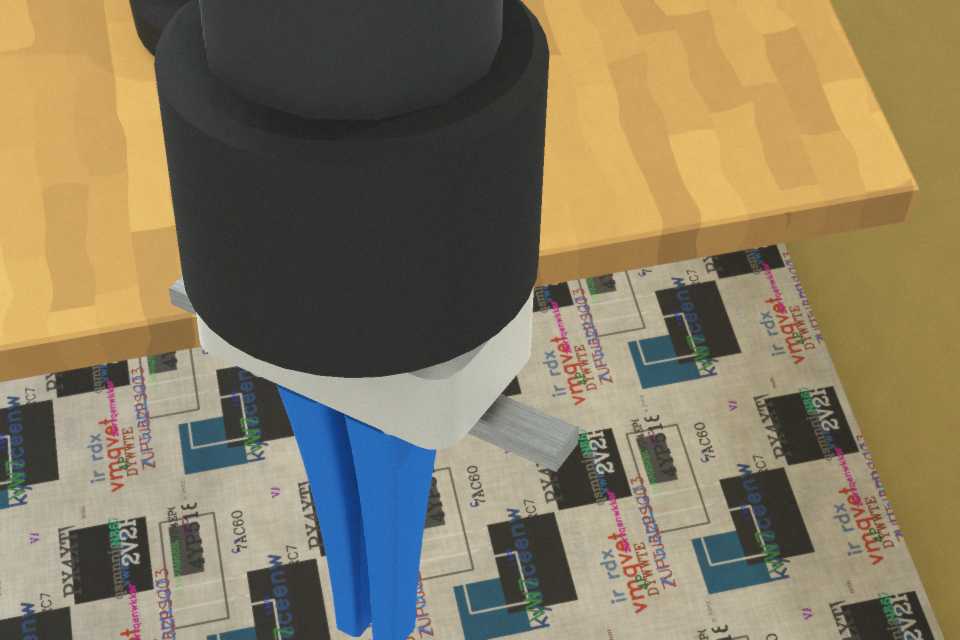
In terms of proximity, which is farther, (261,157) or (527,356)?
(527,356)

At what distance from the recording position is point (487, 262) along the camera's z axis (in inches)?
12.43

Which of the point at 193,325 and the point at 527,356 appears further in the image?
the point at 193,325

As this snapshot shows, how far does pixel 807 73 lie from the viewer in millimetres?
898

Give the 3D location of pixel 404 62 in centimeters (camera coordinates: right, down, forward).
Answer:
(-1.3, -4.5, 28.7)

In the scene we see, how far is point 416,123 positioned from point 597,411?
5.122 ft

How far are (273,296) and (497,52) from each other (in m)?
0.062

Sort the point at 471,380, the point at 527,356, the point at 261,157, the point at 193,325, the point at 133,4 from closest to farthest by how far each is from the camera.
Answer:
the point at 261,157 < the point at 471,380 < the point at 527,356 < the point at 193,325 < the point at 133,4

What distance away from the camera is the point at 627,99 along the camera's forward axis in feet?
2.913

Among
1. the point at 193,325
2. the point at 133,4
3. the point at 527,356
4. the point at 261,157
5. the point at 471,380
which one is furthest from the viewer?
the point at 133,4

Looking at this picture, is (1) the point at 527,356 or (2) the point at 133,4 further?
(2) the point at 133,4

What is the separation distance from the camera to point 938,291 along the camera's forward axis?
1544 mm

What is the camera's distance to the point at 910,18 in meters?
1.496

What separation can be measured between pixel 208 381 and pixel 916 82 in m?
0.836

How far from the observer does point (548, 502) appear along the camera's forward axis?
5.828 ft

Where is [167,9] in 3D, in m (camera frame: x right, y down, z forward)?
(-0.165, -0.164, 0.877)

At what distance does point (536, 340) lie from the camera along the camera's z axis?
1.895 meters

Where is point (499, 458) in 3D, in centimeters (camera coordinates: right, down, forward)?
(2.1, 15.1, 180.7)

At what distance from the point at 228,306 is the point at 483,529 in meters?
1.456

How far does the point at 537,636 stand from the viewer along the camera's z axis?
168.9cm

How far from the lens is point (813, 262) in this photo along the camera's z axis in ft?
6.171

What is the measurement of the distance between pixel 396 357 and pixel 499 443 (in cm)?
4.4
